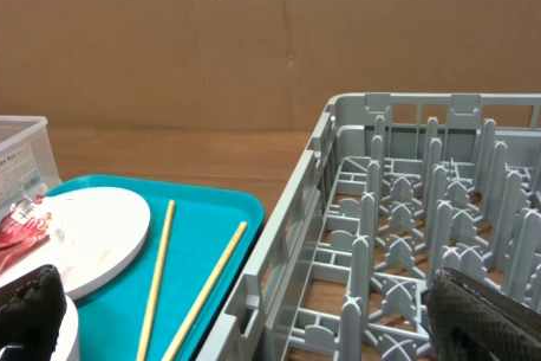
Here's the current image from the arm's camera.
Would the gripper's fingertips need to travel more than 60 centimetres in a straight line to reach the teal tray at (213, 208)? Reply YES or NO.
NO

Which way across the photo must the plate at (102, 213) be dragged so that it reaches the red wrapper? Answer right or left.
left

